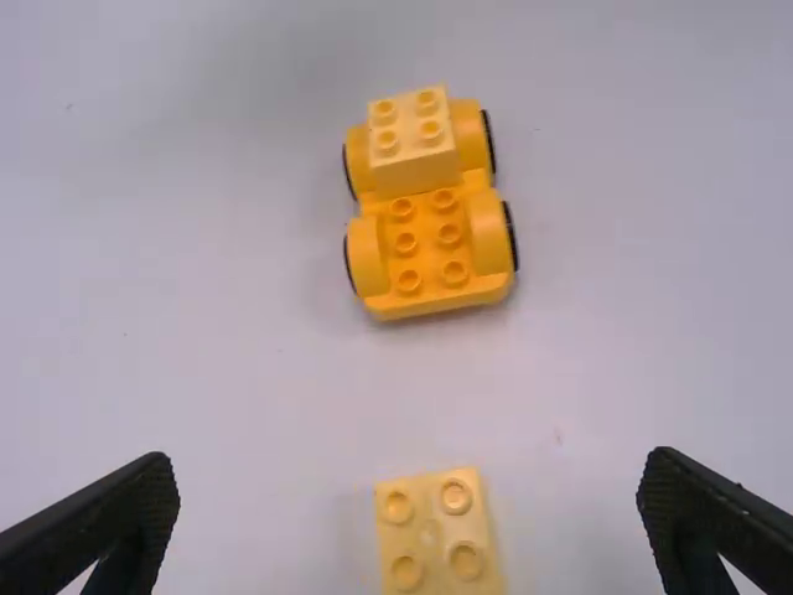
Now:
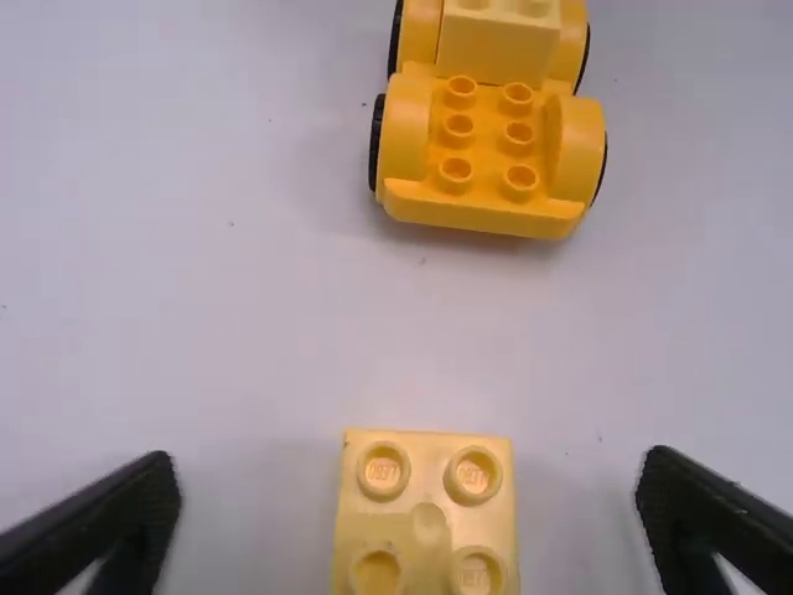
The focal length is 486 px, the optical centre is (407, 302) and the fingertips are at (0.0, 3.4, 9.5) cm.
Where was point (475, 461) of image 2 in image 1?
[455, 487]
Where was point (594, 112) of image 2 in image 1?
[493, 201]
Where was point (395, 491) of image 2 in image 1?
[407, 517]
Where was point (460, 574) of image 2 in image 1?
[455, 560]
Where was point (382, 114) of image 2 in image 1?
[348, 252]
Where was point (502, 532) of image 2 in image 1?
[479, 529]
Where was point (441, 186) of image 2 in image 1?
[402, 293]
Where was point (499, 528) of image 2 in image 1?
[477, 527]
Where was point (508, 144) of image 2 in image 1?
[442, 244]
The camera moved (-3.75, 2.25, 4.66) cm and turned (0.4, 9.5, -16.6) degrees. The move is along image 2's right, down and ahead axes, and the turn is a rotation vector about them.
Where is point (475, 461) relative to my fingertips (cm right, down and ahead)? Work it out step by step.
In image 1: (455, 487)
Lens distortion: small
Corrected for the turn = (455, 487) rotated by (-0.4, -9.5, 16.6) degrees = (319, 486)
Shift in x = 319 - 475 = -156 px
Pixels from centre = 319 - 407 = -88 px
Depth = (focal length * move right - pixels from centre * move ahead) / shift = (486 * (-3.75) - (-88) * 4.66) / (-156) = (-1822.5 - (-410.08)) / (-156) = -1412.42 / (-156) = 9.1 cm
Right of the camera = (x - centre x) * depth / focal length = (475 - 407) * 9.1 / 486 = 1.3 cm
Down from the camera = (y - centre y) * depth / focal length = (461 - 302) * 9.1 / 486 = 3.0 cm
Offset = (right, down, depth) - fingertips = (1.3, 3.0, 9.1) - (0.0, 3.4, 9.5) = (1.3, -0.4, -0.4) cm
Between the fingers? yes
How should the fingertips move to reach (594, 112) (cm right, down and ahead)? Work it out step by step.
In image 1: (493, 201)
Lens distortion: small
Corrected for the turn = (493, 201) rotated by (-0.4, -9.5, 16.6) degrees = (437, 223)
Shift in x = 437 - 594 = -157 px
Pixels from centre = 437 - 407 = 30 px
Depth = (focal length * move right - pixels from centre * move ahead) / shift = (486 * (-3.75) - 30 * 4.66) / (-157) = (-1822.5 - 139.8) / (-157) = -1962.3 / (-157) = 12.5 cm
Right of the camera = (x - centre x) * depth / focal length = (594 - 407) * 12.5 / 486 = 4.8 cm
Down from the camera = (y - centre y) * depth / focal length = (112 - 302) * 12.5 / 486 = -4.9 cm
Offset = (right, down, depth) - fingertips = (4.8, -4.9, 12.5) - (0.0, 3.4, 9.5) = (4.8, -8.3, 3.0) cm
Between the fingers? no
